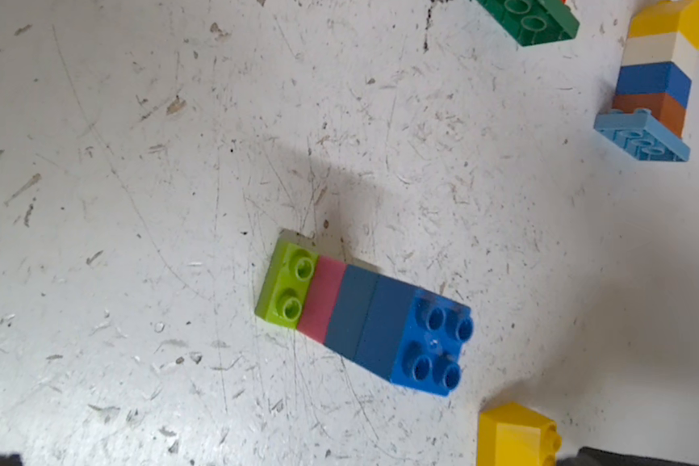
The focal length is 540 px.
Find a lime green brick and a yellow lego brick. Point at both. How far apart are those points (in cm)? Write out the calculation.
Lime green brick: at (282, 299), depth ≈ 22.0 cm
Yellow lego brick: at (519, 437), depth ≈ 29.5 cm
Gap across the image ≈ 15.5 cm
Depth gap = 29.5 − 22.0 = 7.5 cm
Straight-line distance = √(gap across the image² + depth gap²) = √(15.5² + 7.5²) = 17.2 cm
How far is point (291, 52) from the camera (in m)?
0.228
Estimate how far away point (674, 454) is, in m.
0.450
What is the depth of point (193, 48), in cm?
20.4
